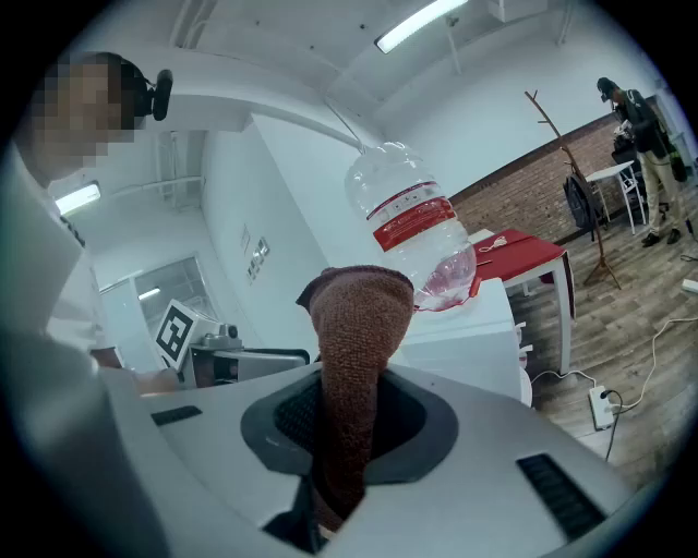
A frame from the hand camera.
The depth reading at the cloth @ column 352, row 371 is 7.0 centimetres.
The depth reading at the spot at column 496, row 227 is 197.3 centimetres.
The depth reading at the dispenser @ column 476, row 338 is 28.1 centimetres.
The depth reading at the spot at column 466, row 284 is 35.0 centimetres.
